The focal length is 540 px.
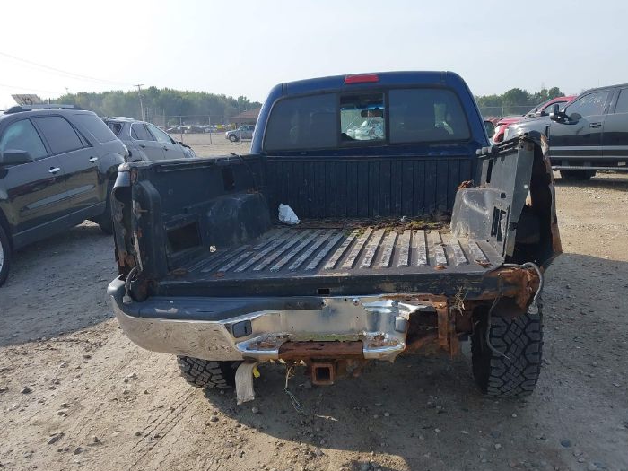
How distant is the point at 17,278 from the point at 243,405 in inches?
161

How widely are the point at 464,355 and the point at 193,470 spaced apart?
2.03 m

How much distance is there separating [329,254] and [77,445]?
1762 mm

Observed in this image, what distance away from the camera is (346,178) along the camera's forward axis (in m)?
4.55

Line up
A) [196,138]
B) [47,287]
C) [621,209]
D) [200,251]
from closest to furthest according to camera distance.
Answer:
[200,251]
[47,287]
[621,209]
[196,138]

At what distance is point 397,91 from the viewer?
444cm

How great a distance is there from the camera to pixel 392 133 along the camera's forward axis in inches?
177

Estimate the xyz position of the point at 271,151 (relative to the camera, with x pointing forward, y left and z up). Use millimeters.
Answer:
(4625, 362, 716)

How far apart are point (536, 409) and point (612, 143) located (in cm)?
869

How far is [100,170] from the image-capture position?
749 centimetres

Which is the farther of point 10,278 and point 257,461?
point 10,278

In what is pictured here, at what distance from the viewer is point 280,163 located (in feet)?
14.9

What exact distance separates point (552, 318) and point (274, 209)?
2431 millimetres

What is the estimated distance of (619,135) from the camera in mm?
10014

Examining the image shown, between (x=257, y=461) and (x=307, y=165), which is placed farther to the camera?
(x=307, y=165)

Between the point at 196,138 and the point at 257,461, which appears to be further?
the point at 196,138

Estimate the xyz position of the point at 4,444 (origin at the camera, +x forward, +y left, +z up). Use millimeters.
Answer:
(3022, 1734, -1173)

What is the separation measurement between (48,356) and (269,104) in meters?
2.66

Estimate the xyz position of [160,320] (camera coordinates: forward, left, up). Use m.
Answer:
(2.58, 0.74, -0.41)

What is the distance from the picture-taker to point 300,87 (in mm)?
4574

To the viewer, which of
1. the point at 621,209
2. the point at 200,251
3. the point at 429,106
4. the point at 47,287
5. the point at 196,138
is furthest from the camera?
the point at 196,138

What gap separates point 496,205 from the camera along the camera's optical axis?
9.49ft

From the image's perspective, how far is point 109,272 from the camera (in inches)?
245
